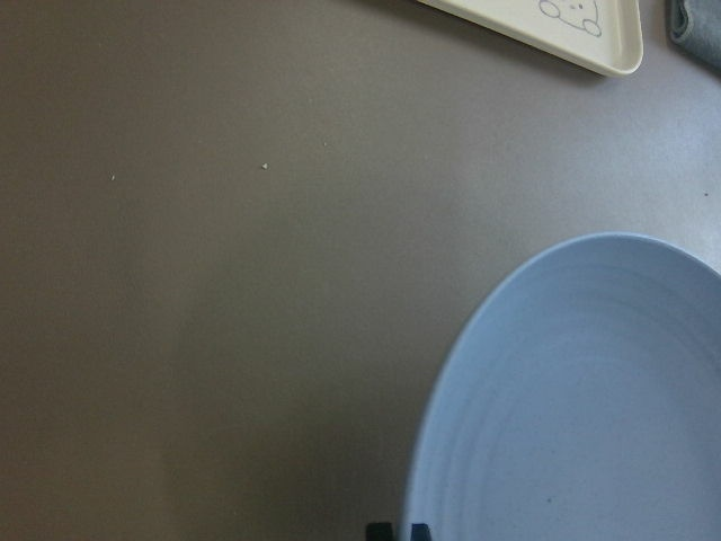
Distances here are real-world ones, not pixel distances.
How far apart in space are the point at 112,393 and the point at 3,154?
101 mm

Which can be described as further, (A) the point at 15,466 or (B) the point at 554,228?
(B) the point at 554,228

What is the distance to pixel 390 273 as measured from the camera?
267 millimetres

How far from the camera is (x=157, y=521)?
20.1cm

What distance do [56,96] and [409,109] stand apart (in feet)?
0.562

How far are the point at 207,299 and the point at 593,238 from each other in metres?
0.158

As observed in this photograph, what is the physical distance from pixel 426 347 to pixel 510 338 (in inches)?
3.04

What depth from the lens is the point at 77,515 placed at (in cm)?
19.0

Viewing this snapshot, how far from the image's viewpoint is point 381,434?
9.75 inches

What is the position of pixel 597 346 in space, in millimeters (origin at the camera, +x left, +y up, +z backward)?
(-96, -30, -213)

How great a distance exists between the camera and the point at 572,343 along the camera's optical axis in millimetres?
208

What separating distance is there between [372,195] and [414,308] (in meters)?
0.062

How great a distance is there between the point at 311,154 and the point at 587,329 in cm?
14.9

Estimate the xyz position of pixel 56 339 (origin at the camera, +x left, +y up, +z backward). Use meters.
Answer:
(0.115, -0.025, -0.198)

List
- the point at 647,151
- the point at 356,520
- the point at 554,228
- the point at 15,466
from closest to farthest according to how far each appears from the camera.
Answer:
the point at 15,466 < the point at 356,520 < the point at 554,228 < the point at 647,151

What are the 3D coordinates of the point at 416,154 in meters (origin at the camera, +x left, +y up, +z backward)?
(-0.030, 0.065, -0.288)

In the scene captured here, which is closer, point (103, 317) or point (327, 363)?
point (103, 317)

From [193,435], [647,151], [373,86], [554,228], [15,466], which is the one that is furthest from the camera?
[647,151]

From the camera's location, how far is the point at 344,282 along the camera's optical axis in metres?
0.254

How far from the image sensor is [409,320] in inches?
10.48

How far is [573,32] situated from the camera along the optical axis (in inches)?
14.38

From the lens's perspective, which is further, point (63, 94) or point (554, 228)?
point (554, 228)

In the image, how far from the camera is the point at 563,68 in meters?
0.357
